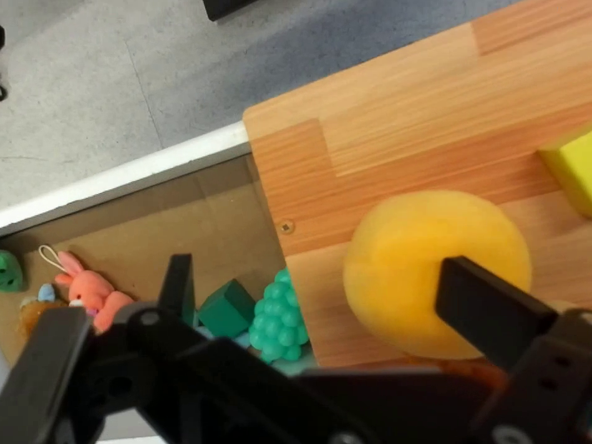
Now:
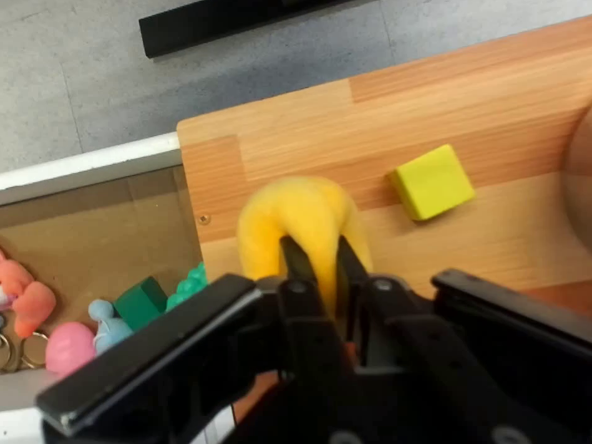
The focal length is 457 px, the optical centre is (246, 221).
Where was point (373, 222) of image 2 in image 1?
[520, 218]
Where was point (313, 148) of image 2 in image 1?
[425, 125]
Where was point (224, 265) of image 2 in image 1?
[315, 282]
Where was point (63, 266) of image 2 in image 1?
[141, 272]
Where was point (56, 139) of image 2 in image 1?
[130, 121]
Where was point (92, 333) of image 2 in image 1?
hidden
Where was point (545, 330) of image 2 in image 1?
on the gripper
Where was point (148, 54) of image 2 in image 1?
[210, 17]
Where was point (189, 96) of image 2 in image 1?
[259, 57]
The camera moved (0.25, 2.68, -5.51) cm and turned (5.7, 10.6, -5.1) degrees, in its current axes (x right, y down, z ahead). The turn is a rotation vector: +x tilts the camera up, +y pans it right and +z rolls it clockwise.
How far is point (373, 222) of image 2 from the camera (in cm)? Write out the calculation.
Match in image 1: (520, 218)
Lens distortion: small
With the camera's turn undone = (520, 218) rotated by (-5.7, -10.6, 5.1) degrees = (414, 281)
Shift in y = 281 - 222 = 59 px
Pixels from centre = 281 - 221 = 60 px
Depth = (focal length * move down - pixels from centre * move ahead) / shift = (457 * 2.68 - 60 * (-5.51)) / 59 = (1224.76 - (-330.6)) / 59 = 1555.36 / 59 = 26.4 cm
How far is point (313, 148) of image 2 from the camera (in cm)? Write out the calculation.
Match in image 1: (425, 125)
Lens distortion: small
With the camera's turn undone = (425, 125) rotated by (-5.7, -10.6, 5.1) degrees = (337, 187)
Shift in y = 187 - 148 = 39 px
Pixels from centre = 187 - 221 = -34 px
Depth = (focal length * move down - pixels from centre * move ahead) / shift = (457 * 2.68 - (-34) * (-5.51)) / 39 = (1224.76 - 187.34) / 39 = 1037.42 / 39 = 26.6 cm
